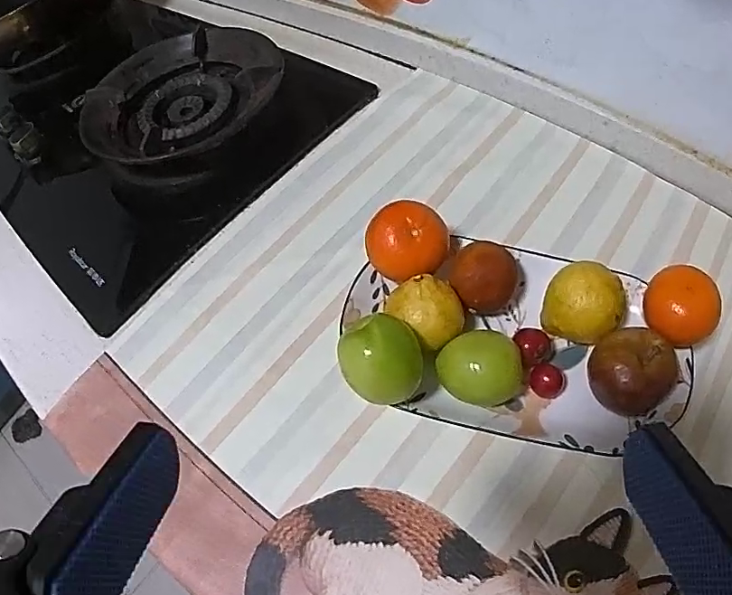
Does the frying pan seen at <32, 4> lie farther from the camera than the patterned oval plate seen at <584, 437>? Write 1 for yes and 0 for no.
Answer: 1
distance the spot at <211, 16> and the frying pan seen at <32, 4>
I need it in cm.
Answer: Approximately 28.3 centimetres
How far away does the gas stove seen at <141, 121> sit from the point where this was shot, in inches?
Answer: Approximately 22.8 inches
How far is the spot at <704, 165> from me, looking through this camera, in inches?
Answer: Approximately 18.0 inches
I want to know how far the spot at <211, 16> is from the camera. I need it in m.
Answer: Approximately 0.752 metres
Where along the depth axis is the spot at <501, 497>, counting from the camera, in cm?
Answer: Approximately 36.8 centimetres
